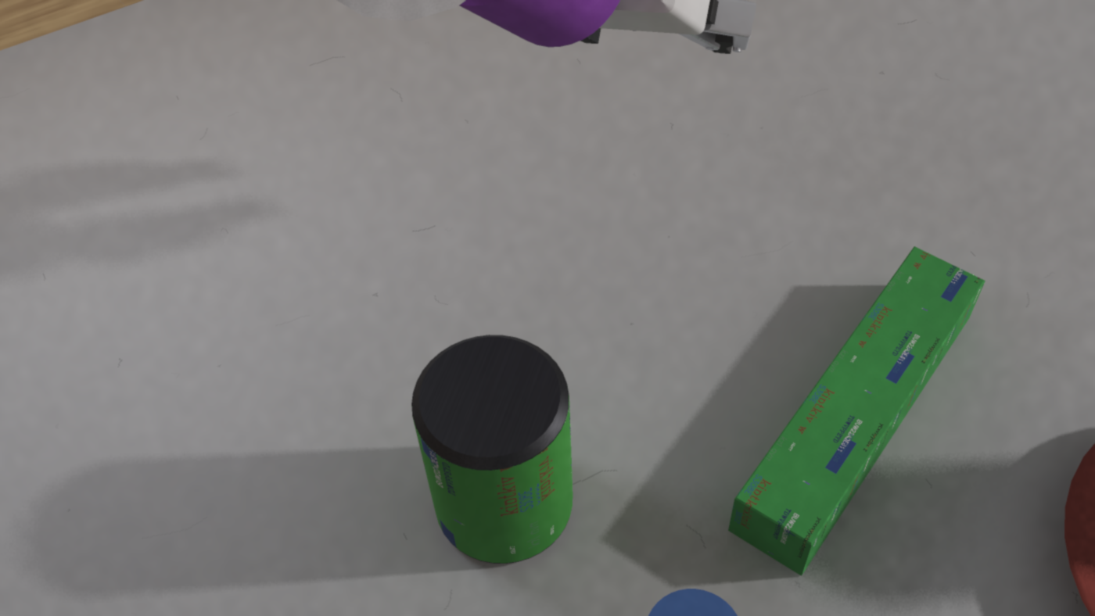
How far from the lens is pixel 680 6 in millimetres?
556

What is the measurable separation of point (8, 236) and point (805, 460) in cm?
51.8

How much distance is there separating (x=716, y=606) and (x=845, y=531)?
0.284m

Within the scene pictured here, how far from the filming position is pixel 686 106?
823 millimetres

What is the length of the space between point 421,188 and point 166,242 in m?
0.166

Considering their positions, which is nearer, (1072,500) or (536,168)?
(1072,500)

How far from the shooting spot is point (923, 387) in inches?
26.73

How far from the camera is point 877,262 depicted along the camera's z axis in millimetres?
739

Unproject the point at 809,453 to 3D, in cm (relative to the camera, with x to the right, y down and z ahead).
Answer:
(13.5, 7.4, 62.0)

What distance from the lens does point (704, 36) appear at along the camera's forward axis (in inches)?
24.29

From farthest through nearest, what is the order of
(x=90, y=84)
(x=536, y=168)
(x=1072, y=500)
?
(x=90, y=84) > (x=536, y=168) > (x=1072, y=500)

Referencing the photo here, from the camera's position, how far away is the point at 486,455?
54.4 cm

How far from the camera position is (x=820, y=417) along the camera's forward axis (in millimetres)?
632

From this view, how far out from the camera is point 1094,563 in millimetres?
602

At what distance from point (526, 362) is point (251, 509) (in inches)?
7.50

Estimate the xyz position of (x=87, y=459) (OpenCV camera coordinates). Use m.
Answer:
(-0.257, 0.085, 0.676)

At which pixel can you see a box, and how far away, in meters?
[853,410], 0.634 meters

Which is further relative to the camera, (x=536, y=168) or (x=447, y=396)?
(x=536, y=168)
